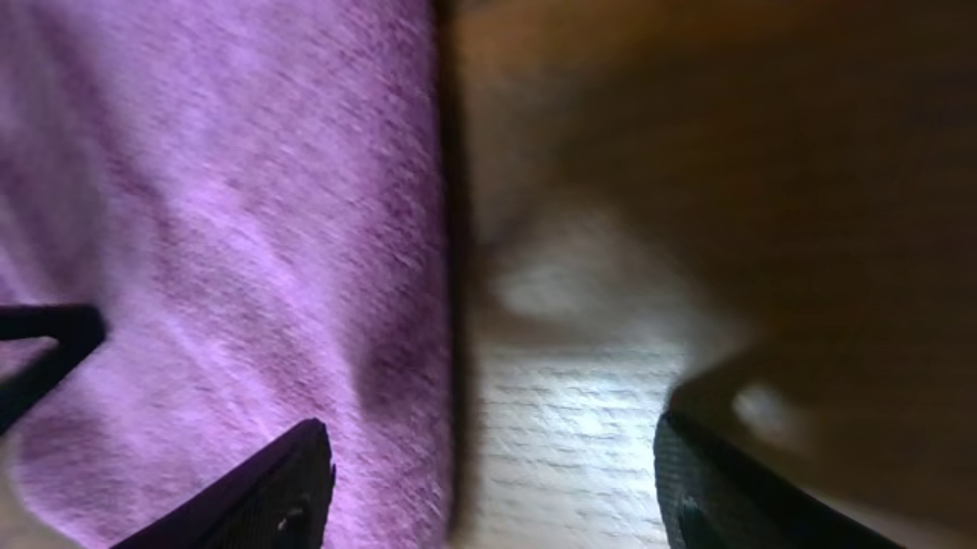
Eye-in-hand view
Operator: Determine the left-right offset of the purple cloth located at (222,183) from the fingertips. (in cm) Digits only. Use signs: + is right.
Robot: -7.0
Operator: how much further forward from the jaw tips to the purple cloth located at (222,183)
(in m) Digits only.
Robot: 0.056
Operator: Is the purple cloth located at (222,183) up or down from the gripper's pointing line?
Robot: up
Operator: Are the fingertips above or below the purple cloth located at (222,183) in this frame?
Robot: below
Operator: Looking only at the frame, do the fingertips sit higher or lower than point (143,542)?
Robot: higher
